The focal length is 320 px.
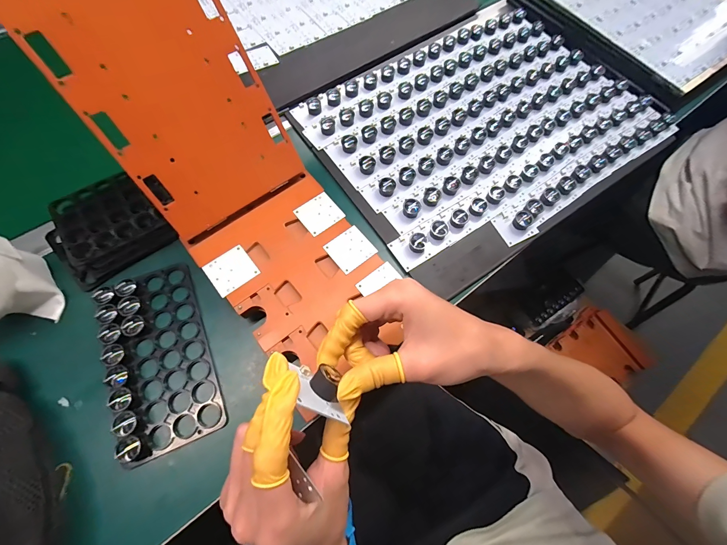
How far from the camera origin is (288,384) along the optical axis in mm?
186

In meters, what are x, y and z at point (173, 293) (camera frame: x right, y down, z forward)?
(-0.222, 0.024, 0.371)

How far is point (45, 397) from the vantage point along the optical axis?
0.320 meters

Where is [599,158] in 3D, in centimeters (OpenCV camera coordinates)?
(33.9, -16.4, 45.6)

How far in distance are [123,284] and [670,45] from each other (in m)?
0.914

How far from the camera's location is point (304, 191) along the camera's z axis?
0.393 m

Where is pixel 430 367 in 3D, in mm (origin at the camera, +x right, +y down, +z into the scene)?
(45, 64, 213)

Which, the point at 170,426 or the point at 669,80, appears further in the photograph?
the point at 669,80

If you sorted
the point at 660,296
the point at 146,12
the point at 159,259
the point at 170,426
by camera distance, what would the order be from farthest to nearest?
the point at 660,296 > the point at 159,259 > the point at 170,426 > the point at 146,12

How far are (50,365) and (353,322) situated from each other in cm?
35.0

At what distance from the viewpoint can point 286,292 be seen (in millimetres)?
347

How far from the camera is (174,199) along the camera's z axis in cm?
32.9

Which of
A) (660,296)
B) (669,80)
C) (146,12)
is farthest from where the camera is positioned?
(660,296)

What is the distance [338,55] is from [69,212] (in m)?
0.446

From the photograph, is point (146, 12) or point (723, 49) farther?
point (723, 49)

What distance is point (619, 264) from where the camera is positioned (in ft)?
3.900

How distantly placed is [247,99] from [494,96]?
0.368 m

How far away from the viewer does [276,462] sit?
0.169 meters

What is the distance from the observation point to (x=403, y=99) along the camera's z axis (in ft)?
1.628

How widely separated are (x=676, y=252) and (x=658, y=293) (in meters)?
0.316

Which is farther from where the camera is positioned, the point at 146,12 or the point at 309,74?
the point at 309,74

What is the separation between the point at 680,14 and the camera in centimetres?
55.8

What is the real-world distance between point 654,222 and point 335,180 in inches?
27.22
